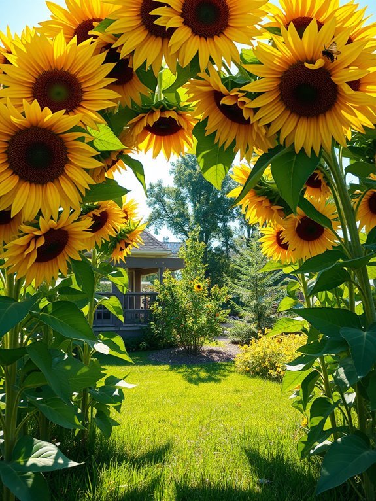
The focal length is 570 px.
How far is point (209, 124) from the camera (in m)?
1.554
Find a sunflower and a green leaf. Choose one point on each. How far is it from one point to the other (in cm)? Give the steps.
Sunflower: at (226, 114), depth ≈ 154.6 cm
Green leaf: at (212, 155), depth ≈ 156.3 cm
Gap in the image plane ≈ 11.8 cm
Depth gap = 156.3 − 154.6 = 1.7 cm
Total distance = √(gap in the image plane² + depth gap²) = √(11.8² + 1.7²) = 11.9 cm
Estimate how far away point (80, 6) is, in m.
1.556
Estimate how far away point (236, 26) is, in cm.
150.3
